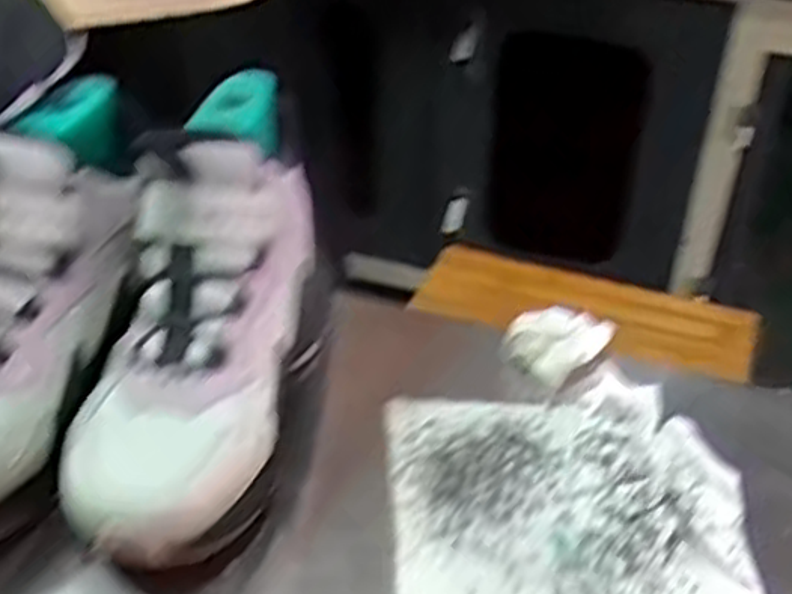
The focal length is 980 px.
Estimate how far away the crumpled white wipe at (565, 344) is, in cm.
56.8
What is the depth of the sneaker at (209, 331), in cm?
45.6
